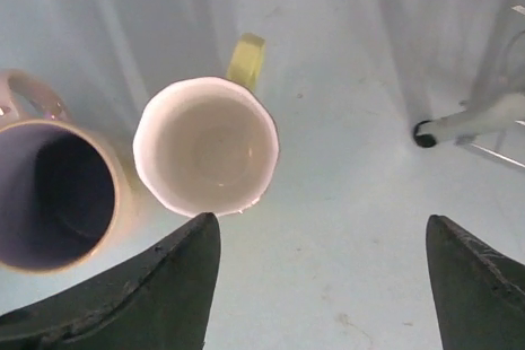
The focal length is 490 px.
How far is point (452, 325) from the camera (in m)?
0.118
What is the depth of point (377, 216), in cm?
40.8
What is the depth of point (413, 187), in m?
0.412
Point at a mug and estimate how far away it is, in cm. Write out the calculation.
Position in the image: (204, 140)
Edge pixels: (133, 139), (272, 119)
Apparent size = √((272 − 133)² + (139 − 119)²) = 140 px
True size ≈ 8.0 cm
Depth = focal length × true size ÷ apparent size = 490 × 8.0 ÷ 140 = 28.0 cm
